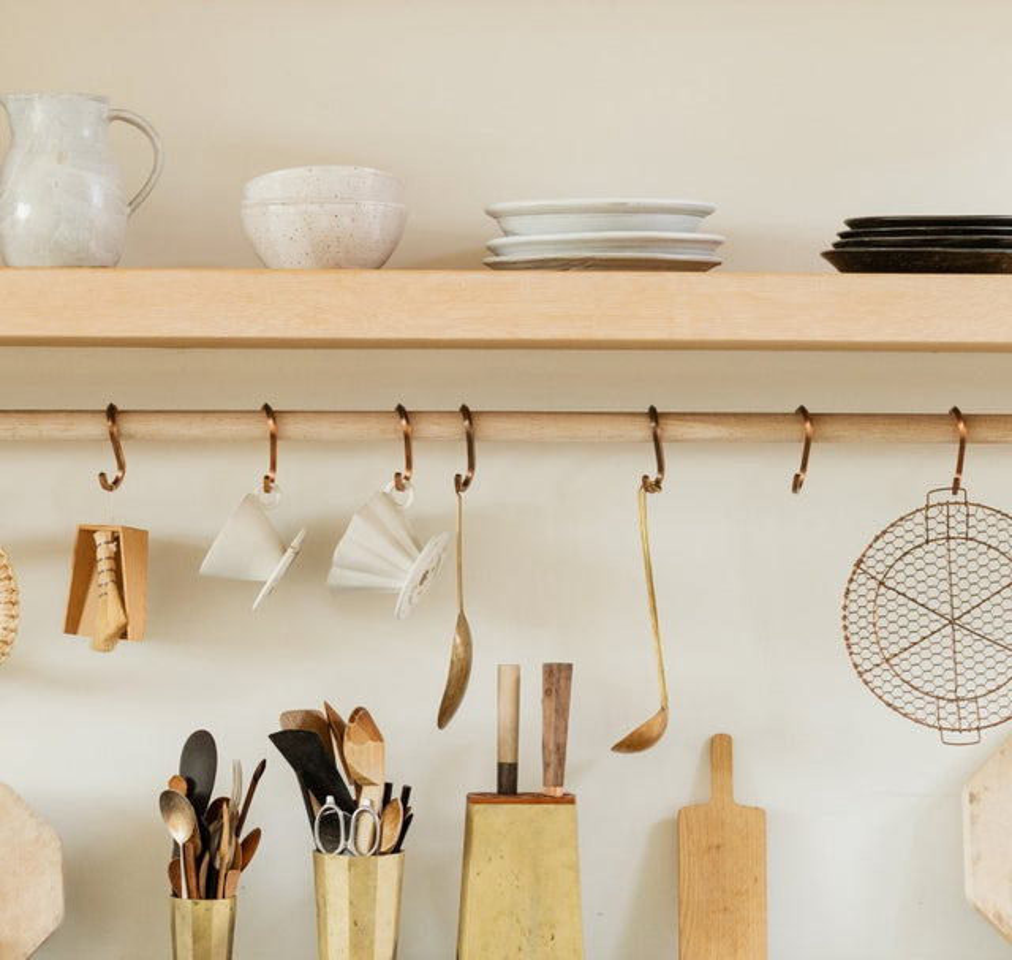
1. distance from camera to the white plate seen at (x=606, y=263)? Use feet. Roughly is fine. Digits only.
7
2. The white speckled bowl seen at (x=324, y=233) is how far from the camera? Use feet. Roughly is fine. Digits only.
7
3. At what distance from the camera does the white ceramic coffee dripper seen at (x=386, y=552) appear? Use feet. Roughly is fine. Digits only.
8
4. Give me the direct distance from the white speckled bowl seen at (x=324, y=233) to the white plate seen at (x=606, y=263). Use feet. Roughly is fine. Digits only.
1
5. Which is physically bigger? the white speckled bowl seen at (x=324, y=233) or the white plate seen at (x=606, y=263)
white plate
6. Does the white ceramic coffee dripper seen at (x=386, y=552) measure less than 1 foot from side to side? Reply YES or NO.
YES.
